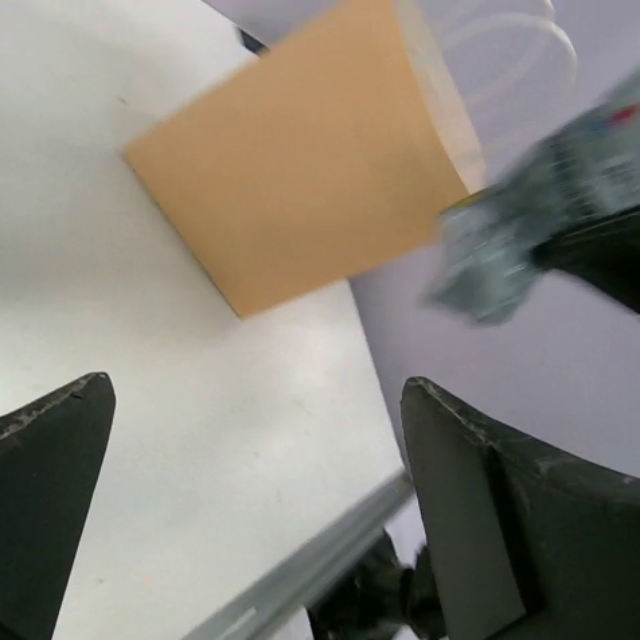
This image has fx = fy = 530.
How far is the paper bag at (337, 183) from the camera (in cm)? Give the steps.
Physical size ≈ 19.2 cm
Edge pixels: (257, 62), (388, 258)
Size in pixels = √((388 - 257)² + (258 - 62)²) = 236 px
Distance from the camera = focal length × physical size / size in pixels = 530 × 19.2 / 236 = 43.1 cm
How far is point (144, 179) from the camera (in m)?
0.502
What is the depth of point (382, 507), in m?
0.703
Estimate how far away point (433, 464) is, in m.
0.119
